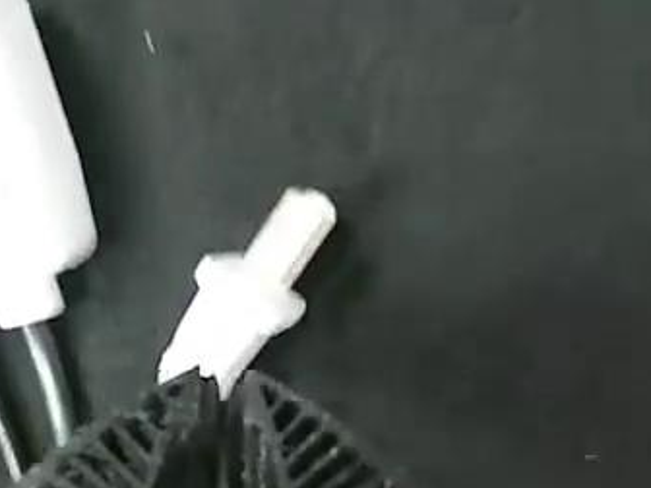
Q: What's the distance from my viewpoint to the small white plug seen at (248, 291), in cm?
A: 13.1
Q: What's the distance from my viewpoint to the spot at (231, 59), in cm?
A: 14.7
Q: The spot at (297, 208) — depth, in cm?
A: 13.9
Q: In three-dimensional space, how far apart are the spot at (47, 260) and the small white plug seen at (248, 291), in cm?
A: 3.5
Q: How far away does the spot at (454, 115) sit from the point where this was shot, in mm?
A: 142
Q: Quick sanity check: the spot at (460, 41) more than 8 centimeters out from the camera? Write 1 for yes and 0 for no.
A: 1
